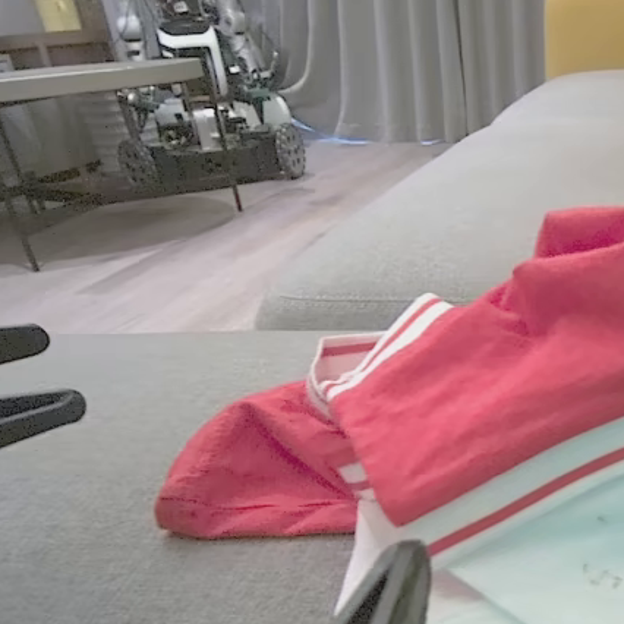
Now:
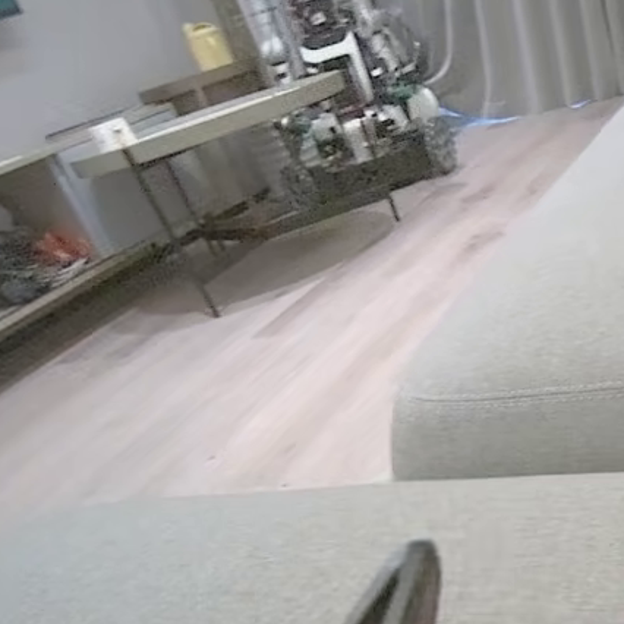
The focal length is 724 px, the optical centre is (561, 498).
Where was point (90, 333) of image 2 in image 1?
out of view
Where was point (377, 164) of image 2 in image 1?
[223, 156]
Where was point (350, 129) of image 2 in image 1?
[200, 117]
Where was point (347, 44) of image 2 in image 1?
[208, 37]
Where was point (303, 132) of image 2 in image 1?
[149, 112]
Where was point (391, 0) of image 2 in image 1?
[255, 7]
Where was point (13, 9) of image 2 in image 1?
out of view
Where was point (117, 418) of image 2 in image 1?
out of view
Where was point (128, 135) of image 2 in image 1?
out of view
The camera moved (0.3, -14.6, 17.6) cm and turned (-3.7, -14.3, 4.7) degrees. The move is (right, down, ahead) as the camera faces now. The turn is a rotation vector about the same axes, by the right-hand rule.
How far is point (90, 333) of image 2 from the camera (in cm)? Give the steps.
In image 1: out of view, so can't triangulate
Estimated depth ≈ 222.4 cm
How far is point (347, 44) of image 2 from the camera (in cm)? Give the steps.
In image 1: (208, 37)
Lens distortion: too large to triangulate
Estimated depth ≈ 247.8 cm
